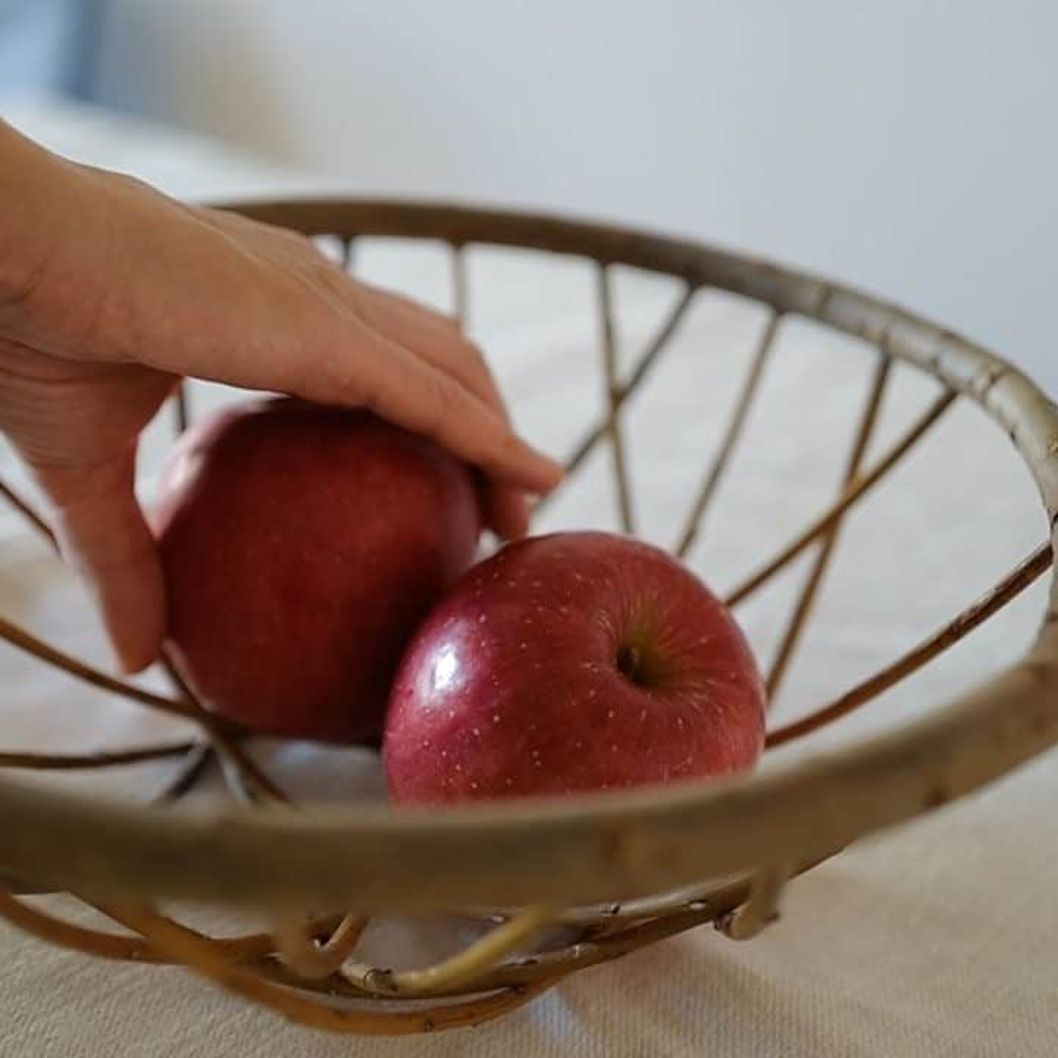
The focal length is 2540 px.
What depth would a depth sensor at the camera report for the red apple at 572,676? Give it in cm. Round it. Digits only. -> 56
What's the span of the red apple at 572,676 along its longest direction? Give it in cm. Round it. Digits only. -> 8
